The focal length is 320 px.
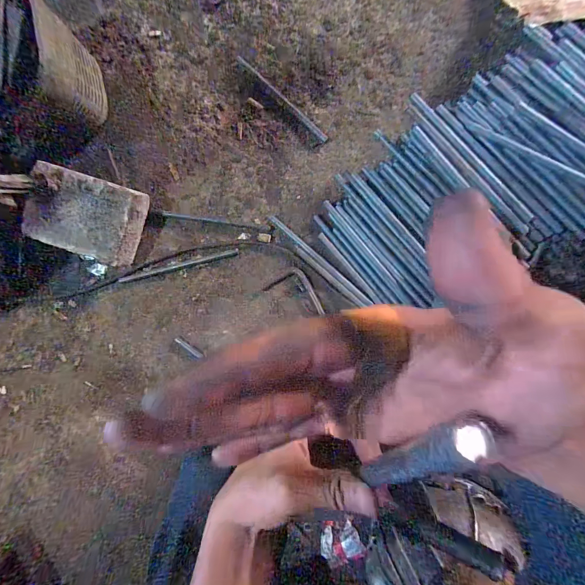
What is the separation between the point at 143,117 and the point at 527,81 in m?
0.886

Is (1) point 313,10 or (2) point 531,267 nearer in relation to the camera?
(2) point 531,267

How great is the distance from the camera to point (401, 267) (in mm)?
708

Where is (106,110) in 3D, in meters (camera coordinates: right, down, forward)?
(-0.502, -0.491, 0.849)

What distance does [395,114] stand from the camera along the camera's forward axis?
75.7 centimetres

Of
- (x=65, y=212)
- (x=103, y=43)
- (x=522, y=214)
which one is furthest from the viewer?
(x=103, y=43)

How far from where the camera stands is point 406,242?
70.0 centimetres

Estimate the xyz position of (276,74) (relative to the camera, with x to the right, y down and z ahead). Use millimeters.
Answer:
(-41, -564, 822)

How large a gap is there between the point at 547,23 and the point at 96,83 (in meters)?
1.027

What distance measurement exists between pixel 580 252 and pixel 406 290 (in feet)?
1.081

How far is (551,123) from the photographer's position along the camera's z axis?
600mm

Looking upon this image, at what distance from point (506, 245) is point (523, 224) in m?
0.048

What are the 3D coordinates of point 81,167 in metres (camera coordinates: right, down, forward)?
(-0.572, -0.337, 0.850)

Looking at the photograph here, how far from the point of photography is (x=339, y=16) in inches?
31.10

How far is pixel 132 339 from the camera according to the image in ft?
2.841

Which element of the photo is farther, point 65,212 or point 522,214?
point 65,212

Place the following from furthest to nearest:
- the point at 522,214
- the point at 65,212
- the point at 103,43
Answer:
the point at 103,43, the point at 65,212, the point at 522,214

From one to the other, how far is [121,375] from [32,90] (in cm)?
73.6

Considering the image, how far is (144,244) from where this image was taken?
84.8cm

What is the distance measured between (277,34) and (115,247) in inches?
27.03

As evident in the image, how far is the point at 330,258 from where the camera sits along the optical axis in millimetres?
772

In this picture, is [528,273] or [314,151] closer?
[528,273]

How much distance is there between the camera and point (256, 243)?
800 mm
